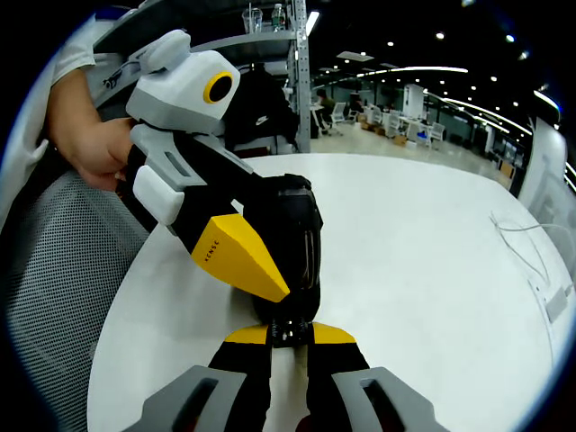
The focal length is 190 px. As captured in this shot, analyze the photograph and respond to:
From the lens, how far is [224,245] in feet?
0.261

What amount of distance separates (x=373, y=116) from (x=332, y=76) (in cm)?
193.4

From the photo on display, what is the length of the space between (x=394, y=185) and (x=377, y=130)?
4.246 metres

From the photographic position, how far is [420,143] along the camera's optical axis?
3004 mm

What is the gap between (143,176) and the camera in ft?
0.212

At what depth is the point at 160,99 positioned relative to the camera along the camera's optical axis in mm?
68

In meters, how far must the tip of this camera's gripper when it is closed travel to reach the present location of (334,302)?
0.034

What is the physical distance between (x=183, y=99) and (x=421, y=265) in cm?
24.2

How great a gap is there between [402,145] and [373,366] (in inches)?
161.70

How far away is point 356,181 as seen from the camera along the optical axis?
30.6 centimetres

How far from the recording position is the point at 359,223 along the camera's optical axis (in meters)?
0.214

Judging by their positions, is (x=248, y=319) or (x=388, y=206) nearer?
(x=248, y=319)

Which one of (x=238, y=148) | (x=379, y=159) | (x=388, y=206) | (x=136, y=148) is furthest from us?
(x=238, y=148)

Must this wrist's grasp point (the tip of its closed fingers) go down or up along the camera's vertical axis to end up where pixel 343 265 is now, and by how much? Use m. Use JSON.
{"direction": "up", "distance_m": 0.028}

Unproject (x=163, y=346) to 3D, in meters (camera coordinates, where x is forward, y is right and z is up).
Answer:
(0.111, -0.107, -0.100)

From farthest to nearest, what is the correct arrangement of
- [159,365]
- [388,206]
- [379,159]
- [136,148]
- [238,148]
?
[238,148] > [379,159] > [388,206] > [159,365] > [136,148]

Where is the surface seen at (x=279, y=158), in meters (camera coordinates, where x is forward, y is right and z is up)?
(0.448, -0.026, 0.171)

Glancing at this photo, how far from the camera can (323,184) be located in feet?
0.989

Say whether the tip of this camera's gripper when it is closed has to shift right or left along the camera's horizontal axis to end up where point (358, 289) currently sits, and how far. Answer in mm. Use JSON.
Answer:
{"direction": "right", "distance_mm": 54}

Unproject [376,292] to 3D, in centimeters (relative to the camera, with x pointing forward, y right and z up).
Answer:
(14.4, 7.4, -5.4)

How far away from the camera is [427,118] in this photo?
3326mm

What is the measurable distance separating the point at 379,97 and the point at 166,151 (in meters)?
6.106

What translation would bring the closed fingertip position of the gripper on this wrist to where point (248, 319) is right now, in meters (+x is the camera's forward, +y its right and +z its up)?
(0.016, -0.038, -0.013)

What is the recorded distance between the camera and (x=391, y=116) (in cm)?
298.6

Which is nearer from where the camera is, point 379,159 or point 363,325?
point 363,325

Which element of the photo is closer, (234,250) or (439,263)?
(234,250)

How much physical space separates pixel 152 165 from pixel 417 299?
8.21 inches
